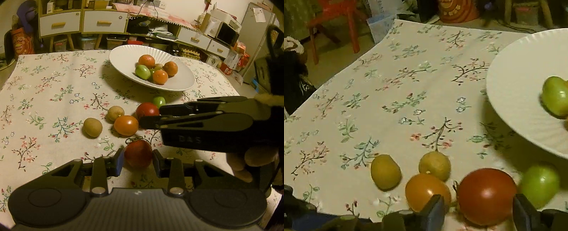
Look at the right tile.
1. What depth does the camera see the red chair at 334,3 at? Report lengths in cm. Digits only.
159.4
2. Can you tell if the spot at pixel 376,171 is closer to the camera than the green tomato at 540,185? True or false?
false
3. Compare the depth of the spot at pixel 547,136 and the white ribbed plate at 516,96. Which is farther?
white ribbed plate at 516,96
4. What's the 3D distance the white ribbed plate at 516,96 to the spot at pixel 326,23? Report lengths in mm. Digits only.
1883
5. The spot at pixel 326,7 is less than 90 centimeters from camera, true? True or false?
false
